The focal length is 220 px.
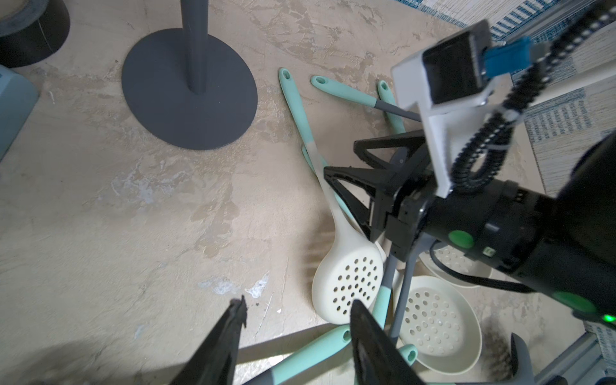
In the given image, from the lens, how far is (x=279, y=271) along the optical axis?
0.242m

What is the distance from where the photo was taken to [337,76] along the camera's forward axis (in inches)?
13.26

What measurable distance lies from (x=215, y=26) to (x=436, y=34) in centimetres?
47.9

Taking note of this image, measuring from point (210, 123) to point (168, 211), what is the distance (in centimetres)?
9.8

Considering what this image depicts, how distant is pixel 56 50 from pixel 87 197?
0.445 ft

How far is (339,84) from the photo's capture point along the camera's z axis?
31.5cm

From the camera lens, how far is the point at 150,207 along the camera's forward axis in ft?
0.679

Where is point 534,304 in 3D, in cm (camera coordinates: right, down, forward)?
(46.8, 21.7, 42.7)

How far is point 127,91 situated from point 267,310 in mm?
253

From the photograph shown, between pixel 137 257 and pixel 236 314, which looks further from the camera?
pixel 137 257

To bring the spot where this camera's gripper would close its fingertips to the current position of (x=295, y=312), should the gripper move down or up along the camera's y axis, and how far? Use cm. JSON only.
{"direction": "down", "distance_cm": 8.1}

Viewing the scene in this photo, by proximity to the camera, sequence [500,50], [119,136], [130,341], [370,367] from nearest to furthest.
[370,367] < [500,50] < [130,341] < [119,136]

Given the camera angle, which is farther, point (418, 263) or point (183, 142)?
point (418, 263)

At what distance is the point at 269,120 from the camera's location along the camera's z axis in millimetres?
274

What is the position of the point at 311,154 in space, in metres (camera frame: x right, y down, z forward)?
(0.017, -0.039, 0.276)

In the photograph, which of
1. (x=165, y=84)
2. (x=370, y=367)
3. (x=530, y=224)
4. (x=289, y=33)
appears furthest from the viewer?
(x=289, y=33)

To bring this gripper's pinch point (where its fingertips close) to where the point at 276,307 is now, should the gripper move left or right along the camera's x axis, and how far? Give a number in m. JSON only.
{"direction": "left", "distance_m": 0.024}

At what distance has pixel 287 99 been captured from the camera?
0.283 meters

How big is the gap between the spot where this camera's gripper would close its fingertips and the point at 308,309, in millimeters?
173

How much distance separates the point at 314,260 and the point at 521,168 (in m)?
0.588

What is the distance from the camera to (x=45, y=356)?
16.2 cm

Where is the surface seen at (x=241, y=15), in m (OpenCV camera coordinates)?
(-0.075, -0.216, 0.289)

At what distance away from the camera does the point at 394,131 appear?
0.361 metres

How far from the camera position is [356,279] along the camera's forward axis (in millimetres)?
240

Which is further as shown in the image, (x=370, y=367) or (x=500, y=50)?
(x=500, y=50)

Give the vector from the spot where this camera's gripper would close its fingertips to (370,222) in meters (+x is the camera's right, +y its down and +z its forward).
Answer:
(0.067, -0.019, 0.104)

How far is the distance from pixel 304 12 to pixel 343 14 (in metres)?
0.080
